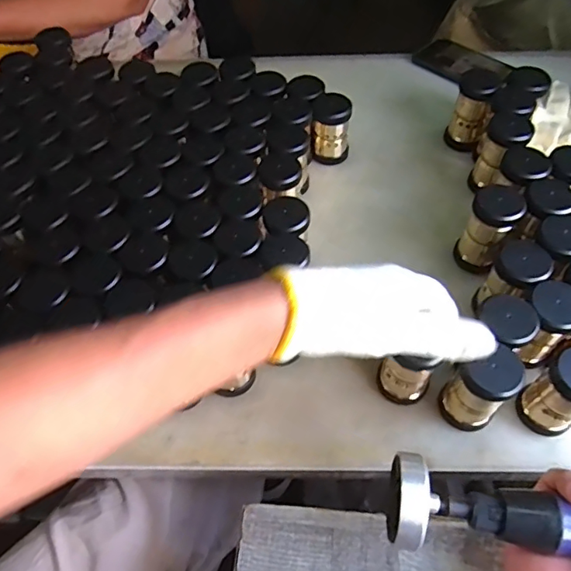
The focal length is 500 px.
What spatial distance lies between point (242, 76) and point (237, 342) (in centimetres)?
41.9

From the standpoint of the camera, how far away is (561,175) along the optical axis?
1.595ft

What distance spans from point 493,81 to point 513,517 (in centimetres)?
45.6

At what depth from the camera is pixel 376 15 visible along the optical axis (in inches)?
89.84

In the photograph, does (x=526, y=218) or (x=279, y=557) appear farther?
(x=526, y=218)

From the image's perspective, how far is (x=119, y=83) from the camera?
2.029 feet

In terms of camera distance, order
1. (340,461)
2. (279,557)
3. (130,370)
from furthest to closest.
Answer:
(340,461) → (279,557) → (130,370)

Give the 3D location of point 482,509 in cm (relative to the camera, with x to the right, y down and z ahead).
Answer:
(13.2, 15.0, 33.8)

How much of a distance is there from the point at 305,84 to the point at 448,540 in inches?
19.43

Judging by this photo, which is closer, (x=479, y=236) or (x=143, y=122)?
(x=479, y=236)

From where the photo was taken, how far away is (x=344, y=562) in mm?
384

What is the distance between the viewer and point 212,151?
54.0 centimetres

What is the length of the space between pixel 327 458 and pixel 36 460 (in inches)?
9.39

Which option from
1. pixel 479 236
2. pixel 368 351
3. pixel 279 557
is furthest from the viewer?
pixel 479 236

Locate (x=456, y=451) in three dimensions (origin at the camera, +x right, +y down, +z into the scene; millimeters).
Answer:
(146, 142, 430)

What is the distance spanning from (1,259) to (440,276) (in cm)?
42.8

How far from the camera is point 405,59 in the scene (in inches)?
29.07

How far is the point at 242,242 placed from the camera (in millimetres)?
471

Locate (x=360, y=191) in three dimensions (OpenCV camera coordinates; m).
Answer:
(0.089, -0.112, 0.601)

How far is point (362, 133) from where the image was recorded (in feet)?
2.11

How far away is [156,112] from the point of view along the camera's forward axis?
581 mm

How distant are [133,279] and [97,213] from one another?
9.3 cm
